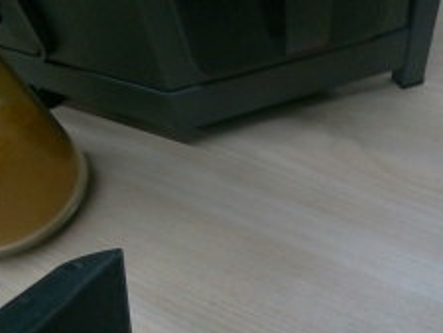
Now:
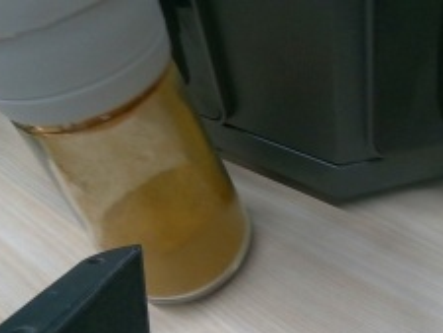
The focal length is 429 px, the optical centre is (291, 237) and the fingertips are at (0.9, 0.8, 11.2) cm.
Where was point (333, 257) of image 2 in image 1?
[179, 192]
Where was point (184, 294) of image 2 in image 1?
[10, 244]
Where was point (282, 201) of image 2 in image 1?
[126, 143]
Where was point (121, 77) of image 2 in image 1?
out of view
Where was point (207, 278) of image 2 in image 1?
[37, 225]
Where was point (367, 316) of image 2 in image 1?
[220, 251]
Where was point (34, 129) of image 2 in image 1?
out of view
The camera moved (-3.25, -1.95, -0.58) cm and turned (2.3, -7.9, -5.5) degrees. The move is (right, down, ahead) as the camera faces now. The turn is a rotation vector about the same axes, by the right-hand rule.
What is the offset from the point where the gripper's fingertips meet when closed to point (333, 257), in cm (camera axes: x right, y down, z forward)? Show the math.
In image 1: (179, 192)
Lens distortion: small
With the camera's turn undone = (179, 192) rotated by (-2.3, 7.9, 5.5) degrees = (244, 203)
Disparity in x = 244 - 333 = -89 px
Pixels from centre = 244 - 291 = -47 px
Depth = (focal length × move right - pixels from centre × move ahead) / disparity = (429 × (-3.25) - (-47) × (-0.58)) / (-89) = (-1394.25 - 27.26) / (-89) = -1421.51 / (-89) = 16.0 cm
Right of the camera = (x - centre x) × depth / focal length = (333 - 291) × 16.0 / 429 = 1.6 cm
Down from the camera = (y - centre y) × depth / focal length = (257 - 237) × 16.0 / 429 = 0.7 cm
From the fingertips = (right, down, depth) - fingertips = (1.6, 0.7, 16.0) - (0.9, 0.8, 11.2) = (0.7, -0.1, 4.8) cm
Would closing now pinch that exact spot? no
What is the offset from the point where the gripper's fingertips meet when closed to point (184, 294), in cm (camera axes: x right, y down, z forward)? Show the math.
In image 1: (10, 244)
Lens distortion: small
With the camera's turn undone = (10, 244) rotated by (-2.3, 7.9, 5.5) degrees = (88, 238)
Disparity in x = 88 - 184 = -96 px
Pixels from centre = 88 - 291 = -203 px
Depth = (focal length × move right - pixels from centre × move ahead) / disparity = (429 × (-3.25) - (-203) × (-0.58)) / (-96) = (-1394.25 - 117.74) / (-96) = -1511.99 / (-96) = 15.7 cm
Right of the camera = (x - centre x) × depth / focal length = (184 - 291) × 15.7 / 429 = -3.9 cm
Down from the camera = (y - centre y) × depth / focal length = (294 - 237) × 15.7 / 429 = 2.1 cm
From the fingertips = (right, down, depth) - fingertips = (-3.9, 2.1, 15.7) - (0.9, 0.8, 11.2) = (-4.8, 1.3, 4.5) cm
Would closing now pinch that exact spot? no
